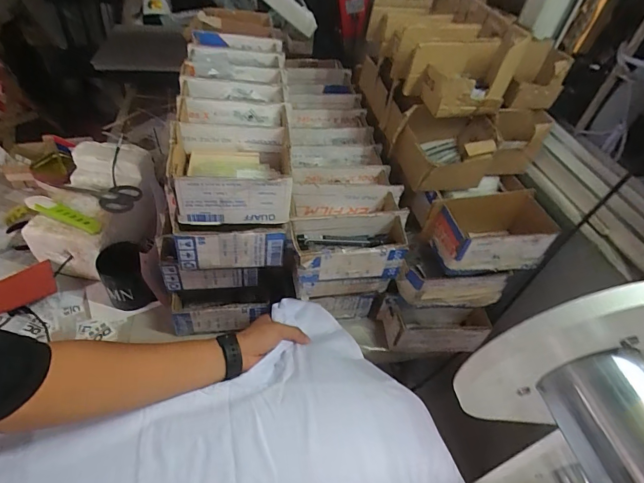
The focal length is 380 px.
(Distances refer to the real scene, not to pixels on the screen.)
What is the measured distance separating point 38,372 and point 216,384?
0.198m

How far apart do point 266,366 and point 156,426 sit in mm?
148

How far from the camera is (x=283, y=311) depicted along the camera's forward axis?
0.576 meters

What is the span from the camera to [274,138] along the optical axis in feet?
1.896

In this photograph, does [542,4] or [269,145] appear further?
[542,4]

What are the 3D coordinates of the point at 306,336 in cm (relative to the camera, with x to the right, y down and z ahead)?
(-2.4, 13.9, 56.3)

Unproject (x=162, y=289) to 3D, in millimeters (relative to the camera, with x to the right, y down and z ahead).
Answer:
(-286, 86, 667)

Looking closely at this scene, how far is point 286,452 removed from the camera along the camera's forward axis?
1.373 ft

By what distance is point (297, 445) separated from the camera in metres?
0.426

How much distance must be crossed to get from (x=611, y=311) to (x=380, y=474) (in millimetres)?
347

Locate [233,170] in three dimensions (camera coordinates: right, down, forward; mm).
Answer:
(-134, -108, 569)

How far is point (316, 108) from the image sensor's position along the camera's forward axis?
82.8 centimetres

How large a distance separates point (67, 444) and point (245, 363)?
211mm

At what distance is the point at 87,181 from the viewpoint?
75.7 cm

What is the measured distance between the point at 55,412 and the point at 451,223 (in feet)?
1.738

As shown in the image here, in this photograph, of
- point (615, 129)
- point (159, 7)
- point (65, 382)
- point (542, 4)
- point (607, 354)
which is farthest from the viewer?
point (159, 7)

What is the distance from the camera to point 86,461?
391mm

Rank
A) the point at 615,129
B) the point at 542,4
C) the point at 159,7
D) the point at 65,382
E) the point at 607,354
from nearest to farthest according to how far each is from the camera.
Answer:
the point at 607,354 < the point at 65,382 < the point at 542,4 < the point at 615,129 < the point at 159,7

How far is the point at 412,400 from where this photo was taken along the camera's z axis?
0.499 metres

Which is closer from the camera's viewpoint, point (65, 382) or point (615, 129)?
point (65, 382)

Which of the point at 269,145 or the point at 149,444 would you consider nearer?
the point at 149,444

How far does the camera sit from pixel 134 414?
16.93 inches

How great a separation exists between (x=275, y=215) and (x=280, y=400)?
0.238 metres
